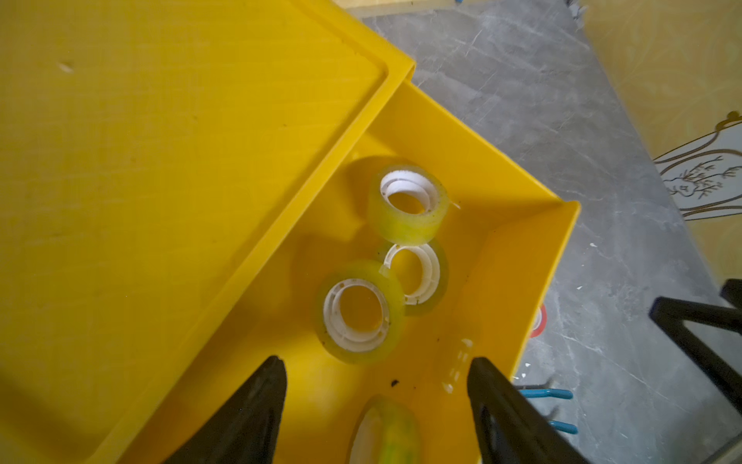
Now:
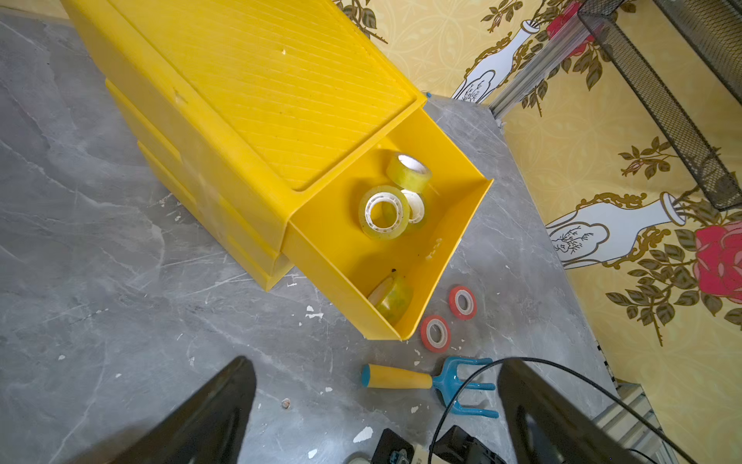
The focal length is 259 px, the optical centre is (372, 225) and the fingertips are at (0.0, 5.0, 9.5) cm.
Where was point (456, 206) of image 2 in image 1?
[504, 232]
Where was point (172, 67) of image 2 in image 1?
out of view
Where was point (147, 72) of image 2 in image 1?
out of view
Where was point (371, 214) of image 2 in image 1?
[340, 311]
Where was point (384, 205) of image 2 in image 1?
[359, 291]
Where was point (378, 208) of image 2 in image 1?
[350, 297]
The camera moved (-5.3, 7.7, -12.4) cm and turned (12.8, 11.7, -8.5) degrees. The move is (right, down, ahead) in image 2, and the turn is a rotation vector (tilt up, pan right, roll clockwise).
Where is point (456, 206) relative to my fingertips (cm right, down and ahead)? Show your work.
In image 1: (504, 232)
Lens distortion: small
With the camera's turn undone = (504, 232) rotated by (-12.8, -11.7, 8.5) degrees = (440, 304)
Disparity in y = 304 - 206 = 98 px
Pixels from centre = 304 - 225 = 79 px
Depth = (focal length * move down - pixels from centre * move ahead) / disparity = (259 * 7.7 - 79 * (-12.4)) / 98 = (1994.3 - (-979.6)) / 98 = 2973.9 / 98 = 30.3 cm
Right of the camera = (x - centre x) * depth / focal length = (456 - 372) * 30.3 / 259 = 9.8 cm
Down from the camera = (y - centre y) * depth / focal length = (206 - 225) * 30.3 / 259 = -2.2 cm
Offset = (right, down, depth) - fingertips = (9.8, -2.2, 30.3) - (0.0, 5.0, 9.5) = (9.8, -7.2, 20.8) cm
Between the fingers? no
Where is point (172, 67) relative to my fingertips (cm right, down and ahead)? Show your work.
In image 1: out of view, so can't triangulate
Depth ≈ 16.3 cm
Right of the camera ≈ -12.6 cm
Down from the camera ≈ -9.3 cm
Offset = (right, down, depth) - fingertips = (-12.6, -9.3, 16.3) - (0.0, 5.0, 9.5) = (-12.6, -14.3, 6.8) cm
Between the fingers? no
